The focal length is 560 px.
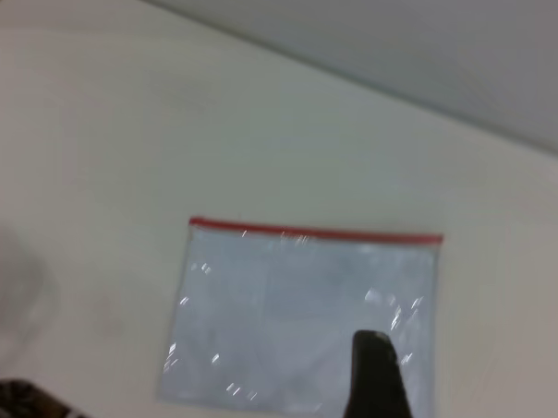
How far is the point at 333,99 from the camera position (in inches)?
31.93

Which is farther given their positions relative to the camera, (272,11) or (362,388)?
(272,11)

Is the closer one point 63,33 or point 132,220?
point 132,220

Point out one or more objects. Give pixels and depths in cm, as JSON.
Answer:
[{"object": "bag", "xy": [280, 304], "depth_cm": 68.7}, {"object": "zipper", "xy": [317, 232], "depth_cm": 72.1}, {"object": "grey wall", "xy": [428, 45], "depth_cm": 71.8}]

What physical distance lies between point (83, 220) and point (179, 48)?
30.9 cm

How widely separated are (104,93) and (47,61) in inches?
4.84

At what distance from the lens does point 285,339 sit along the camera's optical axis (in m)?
0.67

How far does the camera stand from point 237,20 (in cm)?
86.0

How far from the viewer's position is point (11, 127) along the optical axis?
844 mm

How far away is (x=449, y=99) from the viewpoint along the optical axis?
782mm

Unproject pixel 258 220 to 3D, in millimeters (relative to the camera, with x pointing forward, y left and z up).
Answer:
(738, 27, -16)

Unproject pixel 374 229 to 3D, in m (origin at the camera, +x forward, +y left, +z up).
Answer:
(0.716, -0.122, -0.026)

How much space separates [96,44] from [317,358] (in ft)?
1.96

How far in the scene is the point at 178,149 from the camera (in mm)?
798

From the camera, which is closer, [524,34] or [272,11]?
[524,34]

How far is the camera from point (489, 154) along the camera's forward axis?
2.451ft

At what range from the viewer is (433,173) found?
74.2 centimetres

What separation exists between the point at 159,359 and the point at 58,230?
233 millimetres
